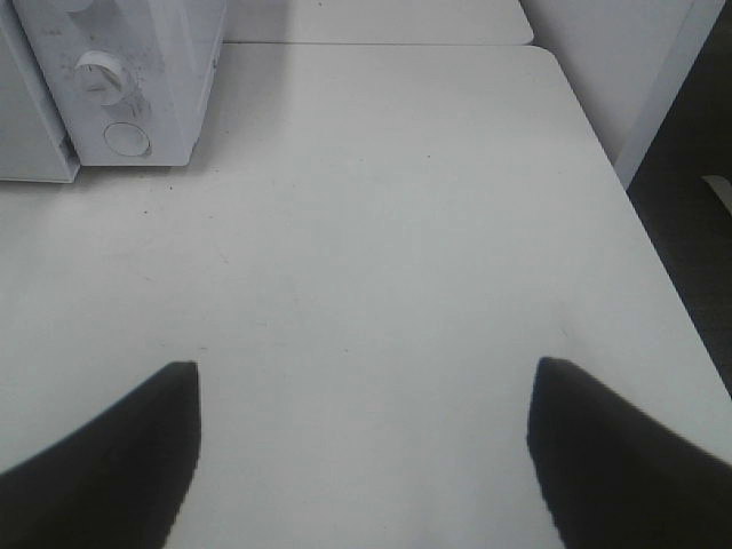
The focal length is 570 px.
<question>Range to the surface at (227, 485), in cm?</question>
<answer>34.0 centimetres from the camera.</answer>
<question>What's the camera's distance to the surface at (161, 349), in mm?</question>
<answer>Close to 401 millimetres.</answer>
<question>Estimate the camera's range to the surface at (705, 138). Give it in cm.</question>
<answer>Roughly 171.3 centimetres from the viewpoint.</answer>
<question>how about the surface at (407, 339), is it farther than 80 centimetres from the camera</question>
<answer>No</answer>
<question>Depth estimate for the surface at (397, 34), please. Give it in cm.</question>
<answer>It's roughly 70.8 centimetres from the lens.</answer>
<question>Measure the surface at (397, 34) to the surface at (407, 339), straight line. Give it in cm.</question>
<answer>I'd say 44.6 centimetres.</answer>
